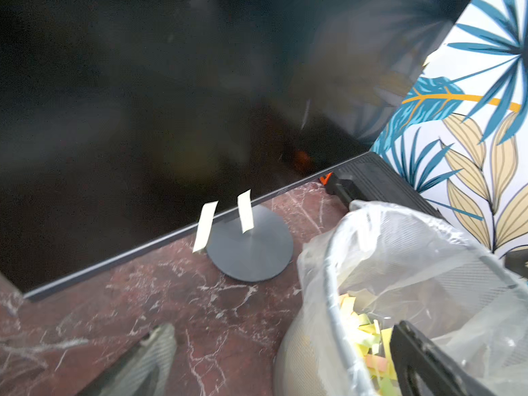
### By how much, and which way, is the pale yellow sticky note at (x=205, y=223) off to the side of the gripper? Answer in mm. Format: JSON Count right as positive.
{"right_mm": -99}

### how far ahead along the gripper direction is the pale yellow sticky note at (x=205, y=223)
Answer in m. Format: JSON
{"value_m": 0.186}

